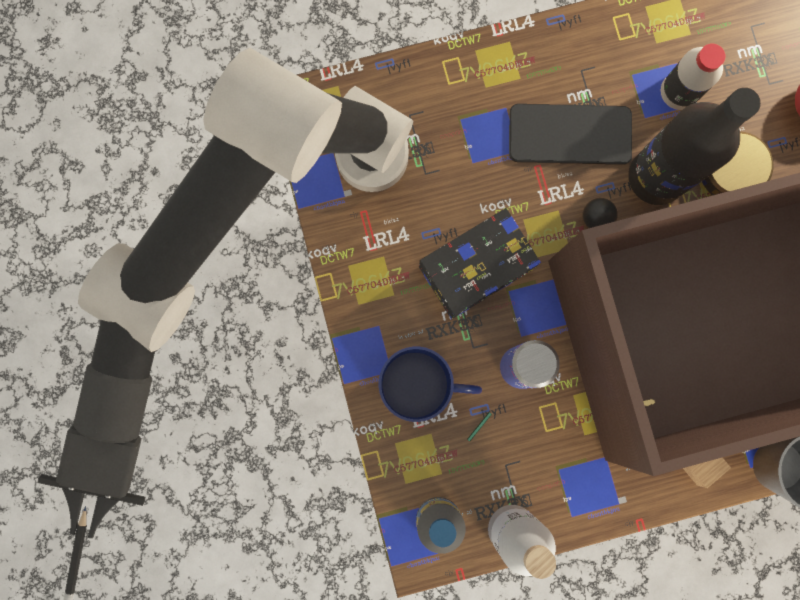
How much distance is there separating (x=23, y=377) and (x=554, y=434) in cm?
113.2

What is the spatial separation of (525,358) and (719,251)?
329 millimetres

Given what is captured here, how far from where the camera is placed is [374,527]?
69.93 inches

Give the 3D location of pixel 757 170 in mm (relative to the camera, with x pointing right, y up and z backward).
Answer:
(446, 162, -1154)

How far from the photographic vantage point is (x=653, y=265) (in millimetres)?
1174

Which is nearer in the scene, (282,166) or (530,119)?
(282,166)

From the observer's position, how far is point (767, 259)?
3.854ft

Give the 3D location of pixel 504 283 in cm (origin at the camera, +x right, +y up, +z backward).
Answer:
(12.5, 2.0, -110.9)

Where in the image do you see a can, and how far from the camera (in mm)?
(530, 365), 1030 mm

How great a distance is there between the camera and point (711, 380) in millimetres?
1159

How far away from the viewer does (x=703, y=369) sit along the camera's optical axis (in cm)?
116.0

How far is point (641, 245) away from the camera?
1.176 m

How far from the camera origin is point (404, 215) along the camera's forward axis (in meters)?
1.183

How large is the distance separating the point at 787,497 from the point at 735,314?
241 mm

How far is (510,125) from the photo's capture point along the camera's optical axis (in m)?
1.187

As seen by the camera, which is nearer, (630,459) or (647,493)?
(630,459)

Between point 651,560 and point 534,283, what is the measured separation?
0.850 m

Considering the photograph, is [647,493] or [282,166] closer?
[282,166]
